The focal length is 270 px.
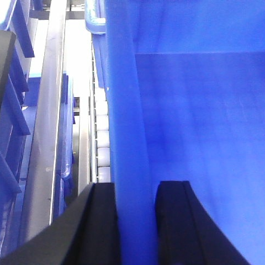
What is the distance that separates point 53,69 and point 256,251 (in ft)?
1.363

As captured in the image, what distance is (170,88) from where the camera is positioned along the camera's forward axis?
12.82 inches

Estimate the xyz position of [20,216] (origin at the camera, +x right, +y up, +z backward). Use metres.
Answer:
(-0.139, -0.104, -0.344)

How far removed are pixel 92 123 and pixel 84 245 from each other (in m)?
0.399

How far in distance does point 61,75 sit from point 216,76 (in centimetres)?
28.0

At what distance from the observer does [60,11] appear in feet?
1.949

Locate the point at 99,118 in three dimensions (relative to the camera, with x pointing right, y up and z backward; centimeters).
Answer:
(-5.8, 2.6, -47.3)

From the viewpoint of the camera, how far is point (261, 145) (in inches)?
12.08

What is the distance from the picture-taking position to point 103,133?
17.74 inches

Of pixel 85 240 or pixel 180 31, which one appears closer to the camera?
pixel 85 240

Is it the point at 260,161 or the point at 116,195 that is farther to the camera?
the point at 260,161

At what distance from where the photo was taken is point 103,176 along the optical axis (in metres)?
0.422

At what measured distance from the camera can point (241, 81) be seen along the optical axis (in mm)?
343

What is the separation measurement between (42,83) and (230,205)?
0.359m

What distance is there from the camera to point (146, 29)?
317 millimetres

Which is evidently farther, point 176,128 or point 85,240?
point 176,128

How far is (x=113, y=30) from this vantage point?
15.6cm
